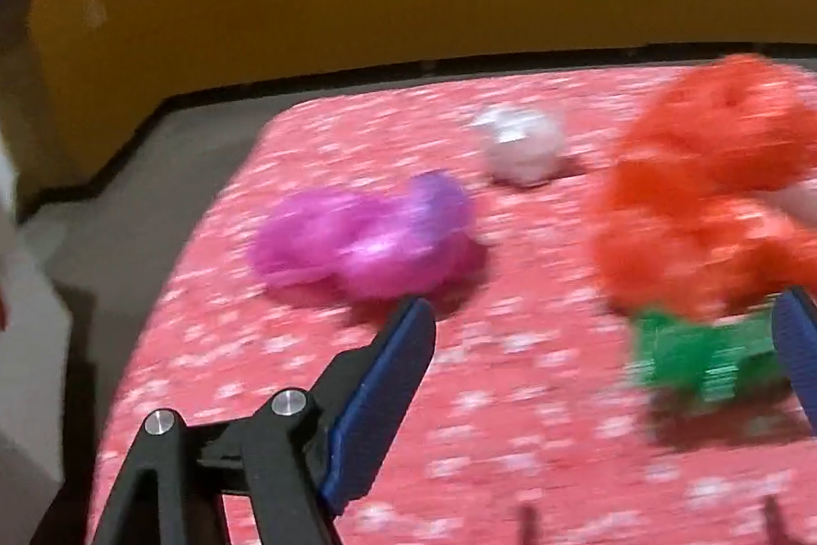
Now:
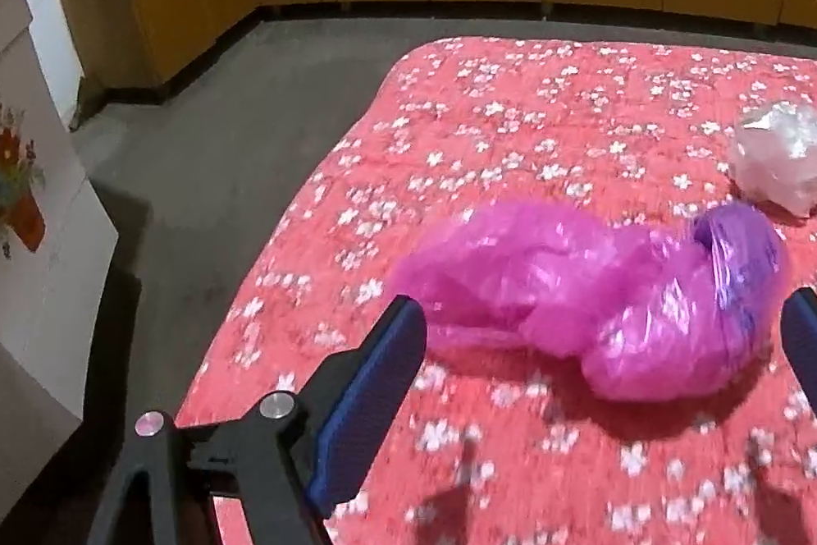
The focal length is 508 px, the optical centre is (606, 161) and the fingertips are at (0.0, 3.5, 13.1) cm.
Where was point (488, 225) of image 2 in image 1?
[290, 204]
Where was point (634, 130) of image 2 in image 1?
[427, 145]
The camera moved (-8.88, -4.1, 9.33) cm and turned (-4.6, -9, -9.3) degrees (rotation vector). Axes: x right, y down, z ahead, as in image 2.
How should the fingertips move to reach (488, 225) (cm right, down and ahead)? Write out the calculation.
Same point in image 1: (290, 204)
Lens distortion: large, but it mostly cancels out here
Without the rotation = (290, 204) rotated by (4.6, 9, 9.3) degrees = (392, 120)
Disparity in y = 120 − 225 = -105 px
Pixels from centre = 120 − 161 = -41 px
Depth = (focal length × move down − pixels from centre × move ahead) ÷ disparity = (508 × (-4.1) − (-41) × 9.33) ÷ (-105) = (-2082.8 − (-382.53)) ÷ (-105) = -1700.27 ÷ (-105) = 16.2 cm
Right of the camera = (x − centre x) × depth ÷ focal length = (488 − 606) × 16.2 ÷ 508 = -3.8 cm
Down from the camera = (y − centre y) × depth ÷ focal length = (225 − 161) × 16.2 ÷ 508 = 2.0 cm
From the fingertips = (right, down, depth) − fingertips = (-3.8, 2.0, 16.2) − (0.0, 3.5, 13.1) = (-3.8, -1.5, 3.1) cm
Between the fingers? no
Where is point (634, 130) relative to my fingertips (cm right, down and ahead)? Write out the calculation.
Same point in image 1: (427, 145)
Lens distortion: too large to triangulate
Depth ≈ 28.7 cm
Right of the camera = (x − centre x) × depth ÷ focal length = (634 − 606) × 28.7 ÷ 508 = 1.6 cm
Down from the camera = (y − centre y) × depth ÷ focal length = (130 − 161) × 28.7 ÷ 508 = -1.8 cm
From the fingertips = (right, down, depth) − fingertips = (1.6, -1.8, 28.7) − (0.0, 3.5, 13.1) = (1.6, -5.3, 15.6) cm
Between the fingers? no
